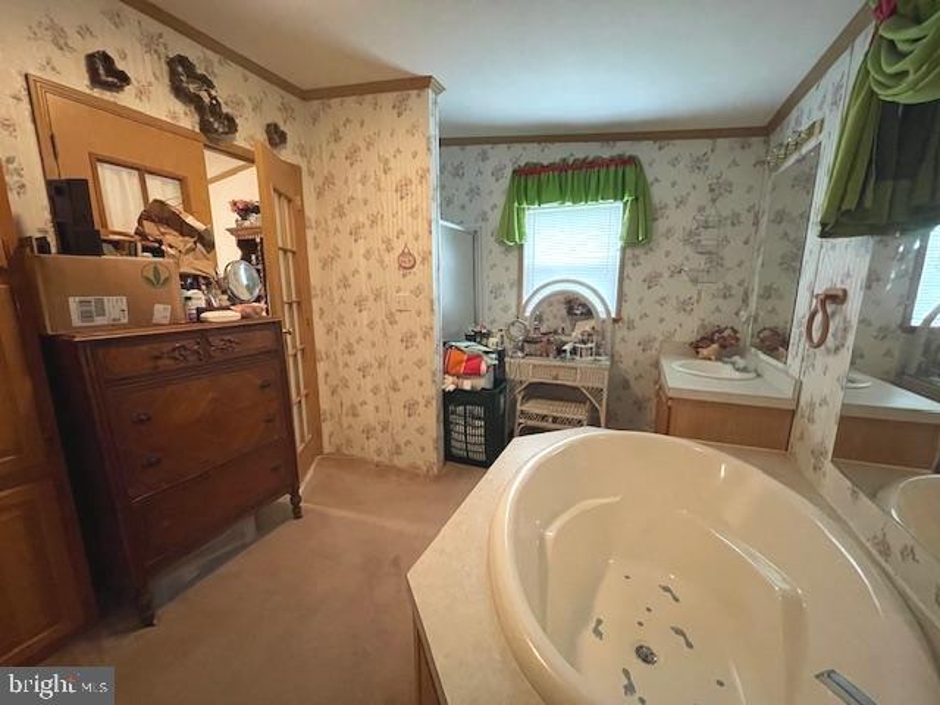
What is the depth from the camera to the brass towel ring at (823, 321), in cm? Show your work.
Edge pixels: (839, 287), (809, 347)
Actual size across the view ≈ 26.6 cm
Apparent size = √((839 − 809)² + (347 − 287)²) = 67 px
Focal length ≈ 370 px
Distance = focal length × actual size / apparent size = 370 × 26.6 / 67 = 146.9 cm
